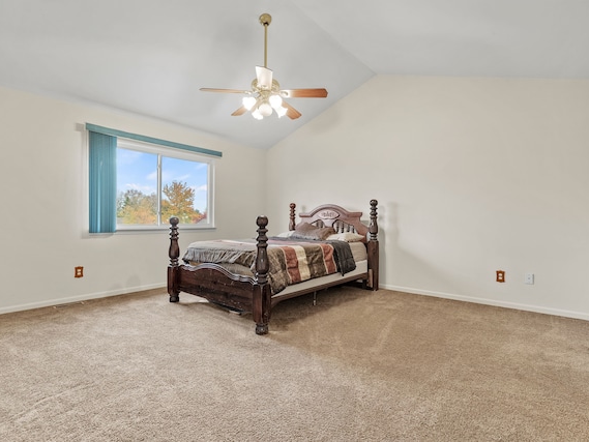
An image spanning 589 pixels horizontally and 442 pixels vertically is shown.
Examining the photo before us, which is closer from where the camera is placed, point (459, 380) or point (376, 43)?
point (459, 380)

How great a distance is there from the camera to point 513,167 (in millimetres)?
3548

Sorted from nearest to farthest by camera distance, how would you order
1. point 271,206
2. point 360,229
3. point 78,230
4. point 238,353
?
1. point 238,353
2. point 78,230
3. point 360,229
4. point 271,206

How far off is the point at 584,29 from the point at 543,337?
238cm

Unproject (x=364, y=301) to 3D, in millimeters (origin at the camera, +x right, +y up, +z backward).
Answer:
(814, -928, -3833)

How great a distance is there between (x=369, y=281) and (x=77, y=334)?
3194mm

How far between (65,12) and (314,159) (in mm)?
3387

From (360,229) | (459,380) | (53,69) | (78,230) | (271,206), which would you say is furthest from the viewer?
(271,206)

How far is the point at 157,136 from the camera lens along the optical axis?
14.6ft

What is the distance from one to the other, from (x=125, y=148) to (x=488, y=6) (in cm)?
404

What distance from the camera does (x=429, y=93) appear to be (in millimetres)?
4130

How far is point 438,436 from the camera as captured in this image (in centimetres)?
144

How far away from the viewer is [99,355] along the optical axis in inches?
91.5

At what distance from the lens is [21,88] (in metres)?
3.34

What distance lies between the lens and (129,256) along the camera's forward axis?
4.22m

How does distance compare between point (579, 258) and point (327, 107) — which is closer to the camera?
point (579, 258)

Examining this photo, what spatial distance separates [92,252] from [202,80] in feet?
7.57

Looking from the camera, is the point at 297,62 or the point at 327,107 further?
the point at 327,107

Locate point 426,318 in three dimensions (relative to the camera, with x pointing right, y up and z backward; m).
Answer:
(1.28, -0.94, -3.19)

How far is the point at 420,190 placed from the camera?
421cm

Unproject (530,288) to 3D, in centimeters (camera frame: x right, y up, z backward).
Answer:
(249, -71, -346)

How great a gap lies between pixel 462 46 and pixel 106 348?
3.97 metres

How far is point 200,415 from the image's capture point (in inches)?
63.6
